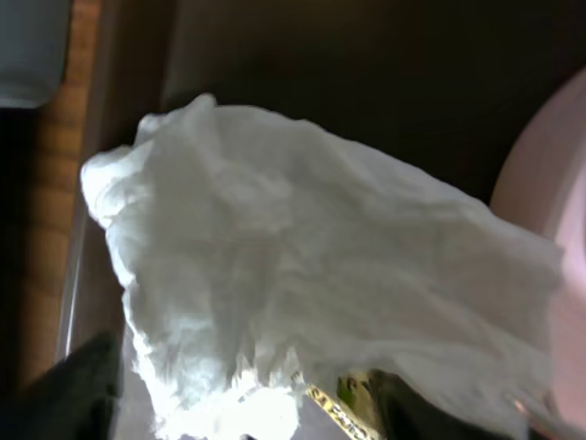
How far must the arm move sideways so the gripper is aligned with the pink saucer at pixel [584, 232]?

90 millimeters right or so.

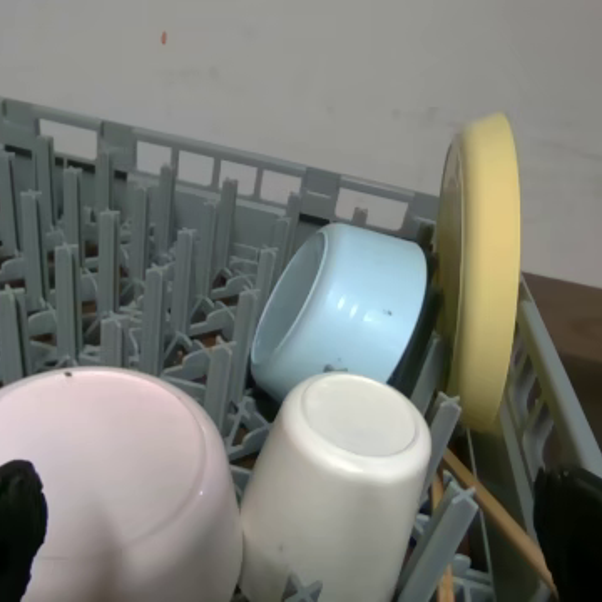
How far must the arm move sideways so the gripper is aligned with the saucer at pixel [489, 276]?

90 millimeters right or so.

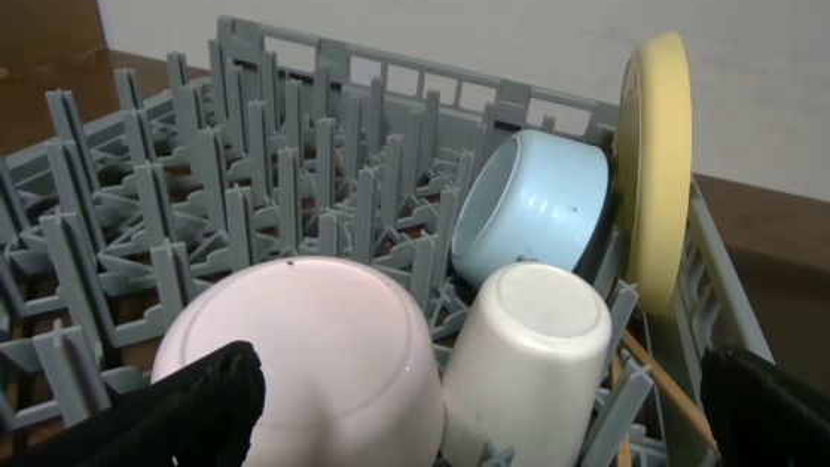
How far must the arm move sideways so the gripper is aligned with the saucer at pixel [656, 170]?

89 millimeters right or so.

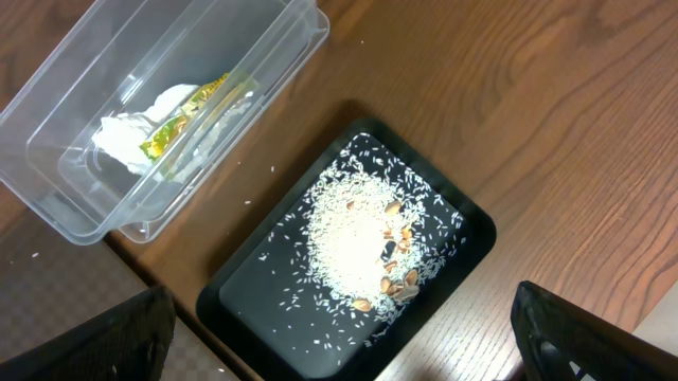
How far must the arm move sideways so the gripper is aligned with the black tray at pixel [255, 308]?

90 millimeters left or so.

